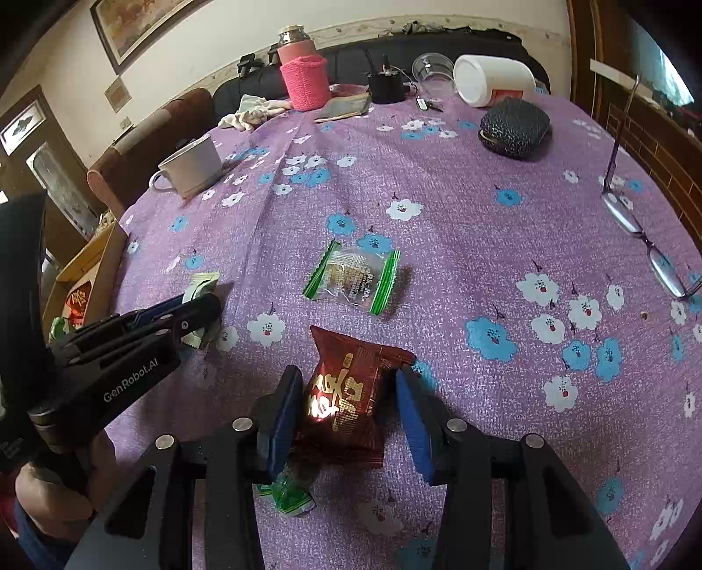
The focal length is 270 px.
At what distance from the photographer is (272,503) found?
0.104m

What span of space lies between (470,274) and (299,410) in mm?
120

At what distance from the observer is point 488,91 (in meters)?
0.241

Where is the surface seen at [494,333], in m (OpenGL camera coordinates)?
(0.077, -0.016, -0.126)

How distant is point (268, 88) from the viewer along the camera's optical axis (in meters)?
1.056

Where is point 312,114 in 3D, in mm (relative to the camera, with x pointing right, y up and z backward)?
(-62, 334, -390)

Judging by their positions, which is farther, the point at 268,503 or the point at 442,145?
the point at 442,145

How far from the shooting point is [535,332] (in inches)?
4.70

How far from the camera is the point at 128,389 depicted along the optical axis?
0.260 ft

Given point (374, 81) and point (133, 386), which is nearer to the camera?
point (133, 386)

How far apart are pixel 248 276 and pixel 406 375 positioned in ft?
0.444

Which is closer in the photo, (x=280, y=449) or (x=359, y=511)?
(x=280, y=449)

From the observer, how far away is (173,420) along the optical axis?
14.0cm

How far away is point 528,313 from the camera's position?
0.413 ft

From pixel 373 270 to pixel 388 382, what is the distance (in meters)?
0.064

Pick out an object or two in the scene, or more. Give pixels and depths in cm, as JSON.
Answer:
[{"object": "red packet", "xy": [351, 394], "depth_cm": 10.2}]

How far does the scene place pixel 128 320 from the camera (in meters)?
0.139

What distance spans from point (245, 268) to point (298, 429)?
13.4 centimetres
